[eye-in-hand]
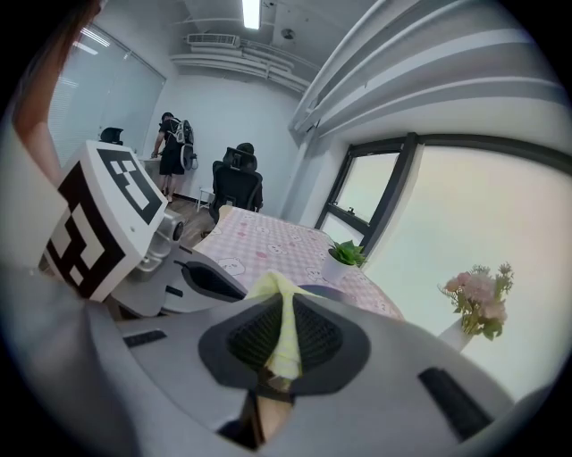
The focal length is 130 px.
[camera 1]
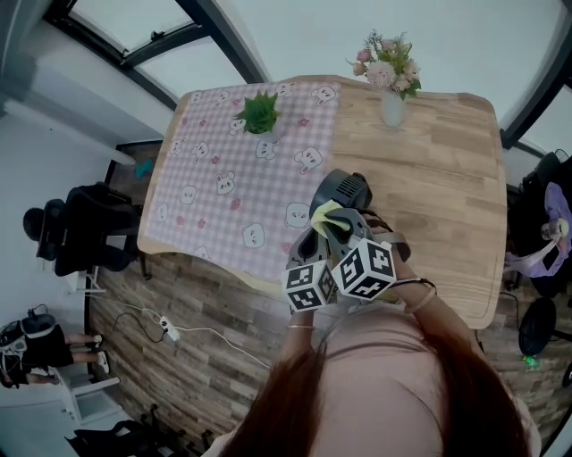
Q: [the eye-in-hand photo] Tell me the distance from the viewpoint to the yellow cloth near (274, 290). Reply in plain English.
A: 0.116 m or so.
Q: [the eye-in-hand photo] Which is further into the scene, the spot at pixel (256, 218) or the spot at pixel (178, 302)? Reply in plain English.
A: The spot at pixel (256, 218) is farther.
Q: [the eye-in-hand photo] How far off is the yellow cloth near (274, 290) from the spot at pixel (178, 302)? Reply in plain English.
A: Best guess: 0.078 m.
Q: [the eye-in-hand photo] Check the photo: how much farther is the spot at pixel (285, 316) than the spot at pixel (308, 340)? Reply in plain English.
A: 0.021 m behind.
